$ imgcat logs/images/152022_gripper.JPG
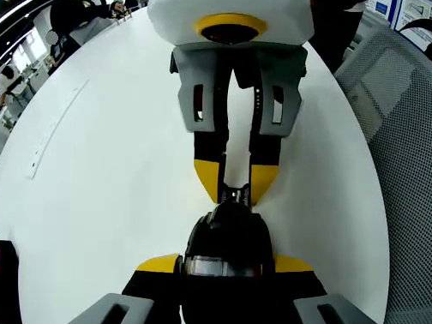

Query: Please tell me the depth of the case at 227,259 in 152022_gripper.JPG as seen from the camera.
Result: 6.5 cm.
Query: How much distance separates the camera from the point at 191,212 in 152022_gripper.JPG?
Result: 17.6 cm.
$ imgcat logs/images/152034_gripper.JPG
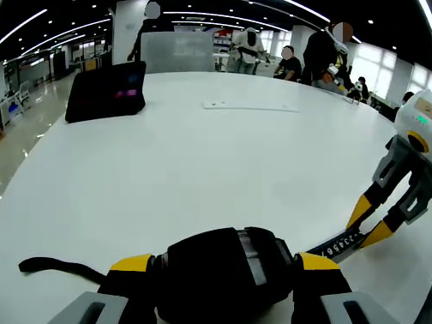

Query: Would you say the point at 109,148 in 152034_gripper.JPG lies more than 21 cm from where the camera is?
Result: Yes.
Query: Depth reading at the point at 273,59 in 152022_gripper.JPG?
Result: 10.0 cm.
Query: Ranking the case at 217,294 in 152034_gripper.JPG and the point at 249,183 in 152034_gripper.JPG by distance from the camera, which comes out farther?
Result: The point at 249,183 in 152034_gripper.JPG.
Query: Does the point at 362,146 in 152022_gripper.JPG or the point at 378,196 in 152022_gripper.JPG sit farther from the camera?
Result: The point at 362,146 in 152022_gripper.JPG.
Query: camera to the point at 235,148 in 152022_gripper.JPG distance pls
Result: 20.5 cm.
